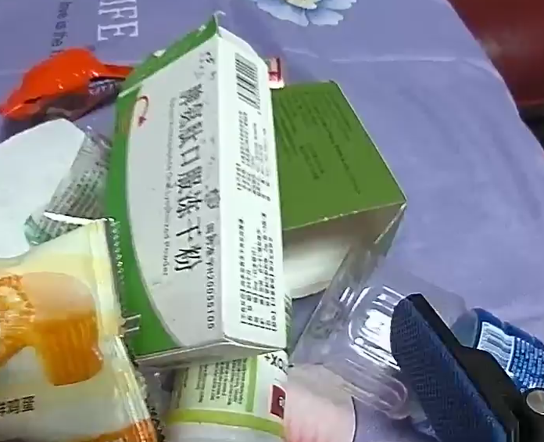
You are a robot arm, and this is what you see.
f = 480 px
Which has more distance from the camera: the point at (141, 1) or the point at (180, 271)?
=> The point at (141, 1).
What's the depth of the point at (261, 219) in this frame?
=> 0.184 m.
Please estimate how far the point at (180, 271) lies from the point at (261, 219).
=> 0.037 m.
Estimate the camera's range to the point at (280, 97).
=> 0.266 m.
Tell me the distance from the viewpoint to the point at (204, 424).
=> 0.175 m.
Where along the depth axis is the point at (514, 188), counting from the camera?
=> 0.325 m.
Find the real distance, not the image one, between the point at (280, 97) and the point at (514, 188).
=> 0.192 m.
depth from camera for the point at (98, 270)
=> 0.179 m.
